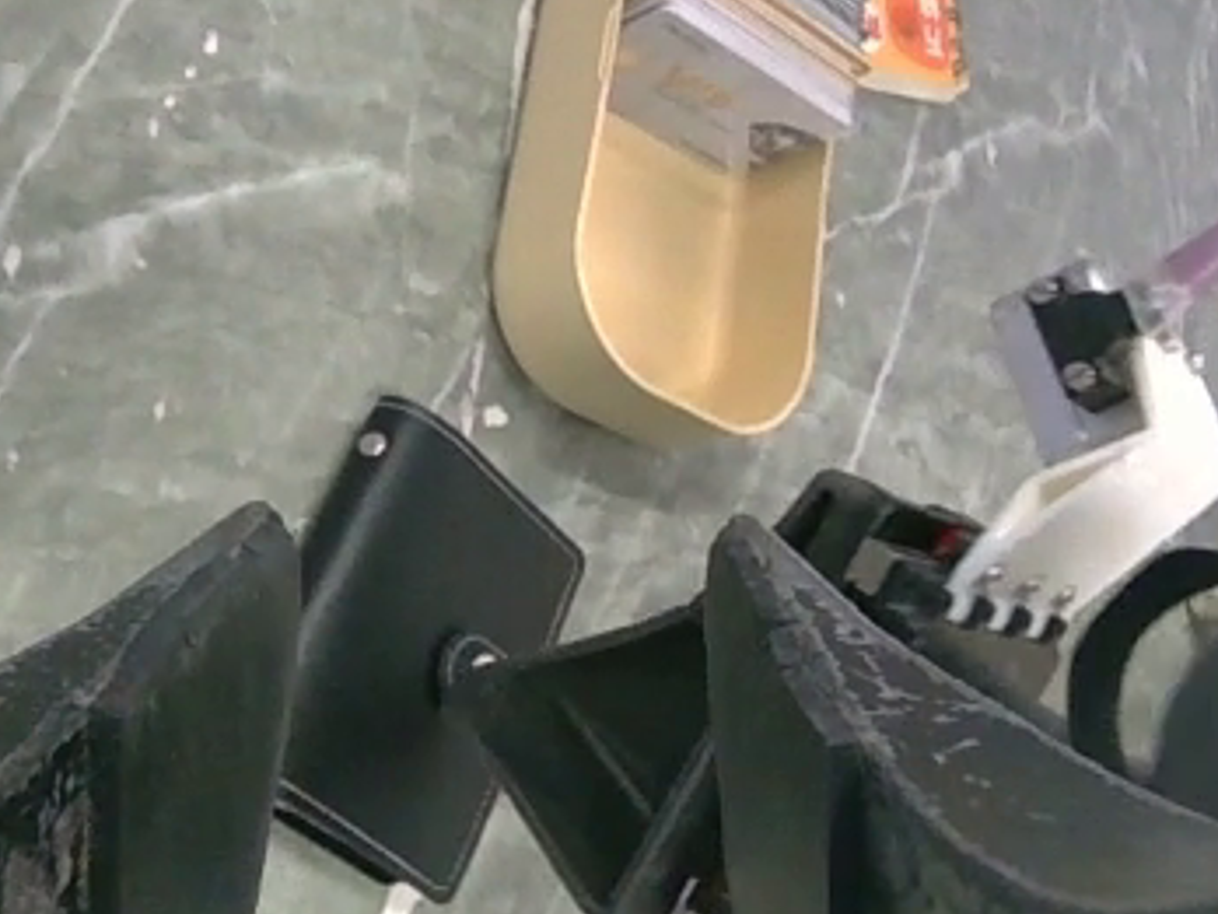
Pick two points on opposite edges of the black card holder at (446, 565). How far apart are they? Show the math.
Actual span ≈ 10.8 cm
Edges: (328, 849), (481, 457)
Span in pixels = √((481 - 328)² + (849 - 457)²) = 421 px
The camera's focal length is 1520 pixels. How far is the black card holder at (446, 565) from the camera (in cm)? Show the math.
Depth = focal length × actual span / span in pixels = 1520 × 10.8 / 421 = 39.0 cm
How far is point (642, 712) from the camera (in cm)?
31.5
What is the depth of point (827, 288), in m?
0.555
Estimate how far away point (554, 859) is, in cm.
31.3
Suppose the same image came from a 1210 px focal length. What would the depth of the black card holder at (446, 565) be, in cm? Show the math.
Depth = focal length × actual span / span in pixels = 1210 × 10.8 / 421 = 31.0 cm
